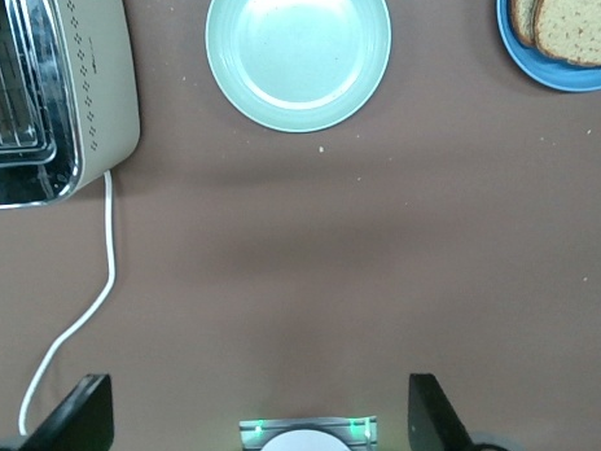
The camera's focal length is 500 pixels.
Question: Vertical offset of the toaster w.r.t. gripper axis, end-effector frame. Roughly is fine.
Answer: 145 mm up

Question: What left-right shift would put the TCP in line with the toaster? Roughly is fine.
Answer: 240 mm to the left

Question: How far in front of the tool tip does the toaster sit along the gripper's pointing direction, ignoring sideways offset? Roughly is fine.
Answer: 283 mm

